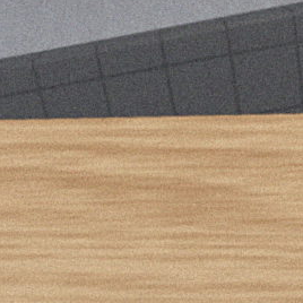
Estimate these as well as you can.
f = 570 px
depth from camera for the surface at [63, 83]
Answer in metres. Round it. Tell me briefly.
The depth is 0.25 metres.

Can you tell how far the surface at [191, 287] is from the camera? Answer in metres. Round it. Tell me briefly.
The camera is 0.29 metres from the surface at [191, 287].

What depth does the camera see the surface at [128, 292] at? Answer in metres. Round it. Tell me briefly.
Depth: 0.29 metres.

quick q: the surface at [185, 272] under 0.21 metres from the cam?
No

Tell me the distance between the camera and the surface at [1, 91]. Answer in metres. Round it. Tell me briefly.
I'd say 0.25 metres.

